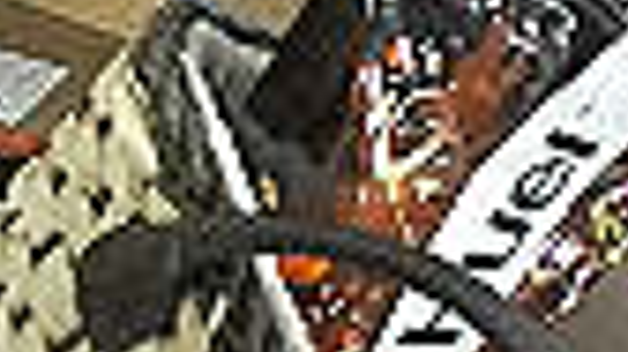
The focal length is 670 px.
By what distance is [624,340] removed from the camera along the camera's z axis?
401 mm

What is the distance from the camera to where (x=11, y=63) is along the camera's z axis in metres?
0.466

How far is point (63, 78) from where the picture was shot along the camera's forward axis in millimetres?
491

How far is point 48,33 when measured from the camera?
0.450 metres

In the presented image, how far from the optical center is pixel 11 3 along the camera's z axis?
1.379 feet

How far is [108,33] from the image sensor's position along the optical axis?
46.2cm

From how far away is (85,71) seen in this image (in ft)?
1.603

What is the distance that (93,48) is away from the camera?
46.9cm

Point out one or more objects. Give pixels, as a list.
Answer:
- glossy dark packet (489,71)
- basket (26,310)
